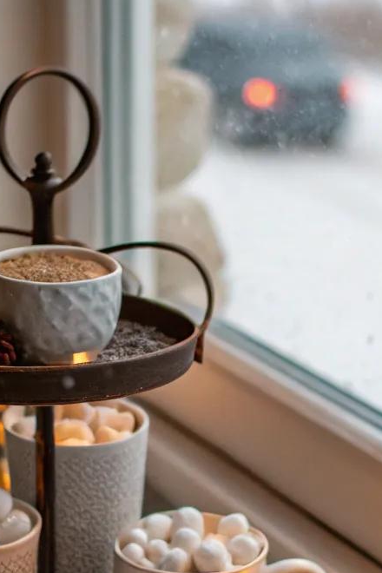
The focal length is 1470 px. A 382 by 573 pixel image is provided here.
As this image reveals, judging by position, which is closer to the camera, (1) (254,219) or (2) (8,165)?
(2) (8,165)

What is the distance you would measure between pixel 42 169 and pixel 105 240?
0.59 m

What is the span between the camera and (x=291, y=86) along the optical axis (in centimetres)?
125

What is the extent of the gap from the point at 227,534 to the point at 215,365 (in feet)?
1.17

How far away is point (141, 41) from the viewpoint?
1461 millimetres

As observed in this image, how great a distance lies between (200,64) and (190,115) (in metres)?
0.05

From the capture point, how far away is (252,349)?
4.42ft

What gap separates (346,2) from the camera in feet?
3.82

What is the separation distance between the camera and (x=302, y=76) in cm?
124

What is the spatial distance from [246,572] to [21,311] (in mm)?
239

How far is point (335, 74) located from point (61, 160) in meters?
0.42

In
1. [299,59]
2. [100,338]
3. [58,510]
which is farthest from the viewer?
[299,59]

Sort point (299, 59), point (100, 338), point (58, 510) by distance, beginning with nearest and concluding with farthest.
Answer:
point (100, 338) → point (58, 510) → point (299, 59)

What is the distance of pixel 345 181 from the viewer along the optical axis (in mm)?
1196

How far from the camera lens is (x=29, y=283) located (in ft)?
2.79

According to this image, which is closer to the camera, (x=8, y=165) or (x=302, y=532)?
(x=8, y=165)

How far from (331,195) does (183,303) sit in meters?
0.31

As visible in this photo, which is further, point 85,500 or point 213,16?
point 213,16

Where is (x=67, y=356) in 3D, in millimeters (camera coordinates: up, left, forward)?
(-41, 73, 872)

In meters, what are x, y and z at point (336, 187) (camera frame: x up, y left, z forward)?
(0.08, -0.12, 1.21)

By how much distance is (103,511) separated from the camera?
1.05 metres

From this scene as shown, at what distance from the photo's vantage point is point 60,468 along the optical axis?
3.36 ft

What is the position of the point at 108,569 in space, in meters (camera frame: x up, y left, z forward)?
(-0.21, 0.06, 1.06)
